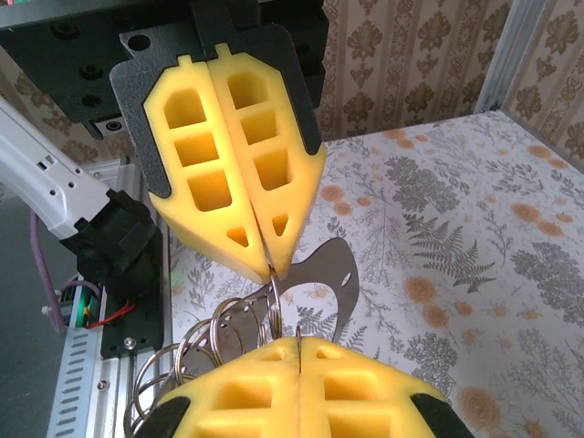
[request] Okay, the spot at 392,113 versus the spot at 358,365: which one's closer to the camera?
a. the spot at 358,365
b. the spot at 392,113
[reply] a. the spot at 358,365
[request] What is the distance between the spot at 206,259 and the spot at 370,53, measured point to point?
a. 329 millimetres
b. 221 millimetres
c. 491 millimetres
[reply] c. 491 millimetres
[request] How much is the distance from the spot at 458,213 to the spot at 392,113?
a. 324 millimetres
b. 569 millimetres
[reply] a. 324 millimetres
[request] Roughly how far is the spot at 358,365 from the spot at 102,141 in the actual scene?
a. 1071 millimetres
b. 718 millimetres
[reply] b. 718 millimetres
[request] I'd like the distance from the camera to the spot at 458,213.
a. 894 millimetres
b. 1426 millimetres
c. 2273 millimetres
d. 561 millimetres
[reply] d. 561 millimetres
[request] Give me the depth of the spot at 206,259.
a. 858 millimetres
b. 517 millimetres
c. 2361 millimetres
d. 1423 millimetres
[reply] b. 517 millimetres
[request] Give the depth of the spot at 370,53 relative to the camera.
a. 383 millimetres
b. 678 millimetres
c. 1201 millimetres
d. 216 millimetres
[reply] b. 678 millimetres
